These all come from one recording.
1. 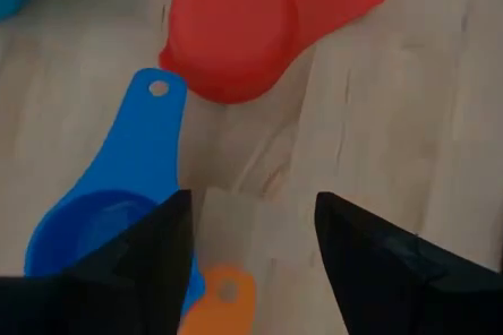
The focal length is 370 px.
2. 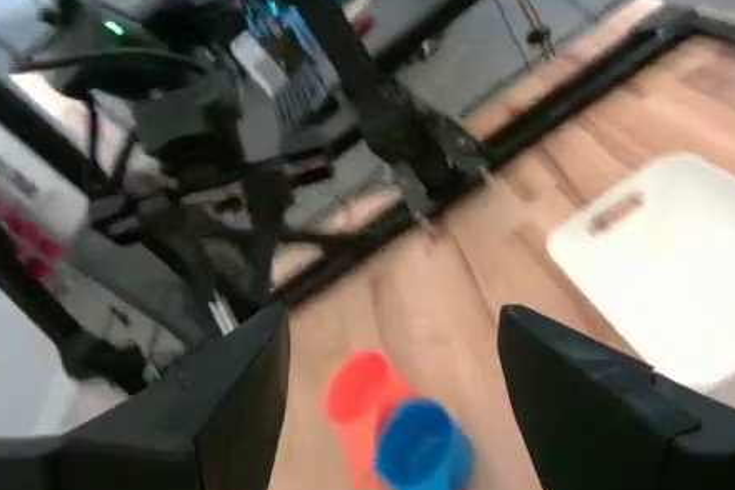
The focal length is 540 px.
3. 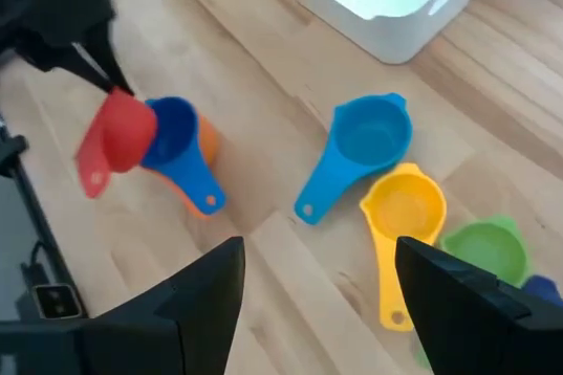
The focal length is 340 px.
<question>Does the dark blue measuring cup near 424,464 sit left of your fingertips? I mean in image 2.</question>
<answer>no</answer>
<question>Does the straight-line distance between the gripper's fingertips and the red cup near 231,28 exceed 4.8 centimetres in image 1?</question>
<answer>yes</answer>
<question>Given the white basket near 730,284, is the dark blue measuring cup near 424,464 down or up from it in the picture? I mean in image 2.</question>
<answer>down</answer>
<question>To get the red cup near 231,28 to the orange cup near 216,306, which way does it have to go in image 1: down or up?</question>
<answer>down</answer>
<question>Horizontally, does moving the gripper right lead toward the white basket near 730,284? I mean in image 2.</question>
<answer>yes</answer>
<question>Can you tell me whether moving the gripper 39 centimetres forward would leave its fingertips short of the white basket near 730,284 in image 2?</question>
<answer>no</answer>
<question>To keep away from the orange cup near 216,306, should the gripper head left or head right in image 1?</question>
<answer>right</answer>
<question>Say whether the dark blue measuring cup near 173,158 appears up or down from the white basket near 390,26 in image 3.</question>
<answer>down</answer>
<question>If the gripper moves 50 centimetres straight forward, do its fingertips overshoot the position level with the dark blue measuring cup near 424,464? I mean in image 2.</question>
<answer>yes</answer>
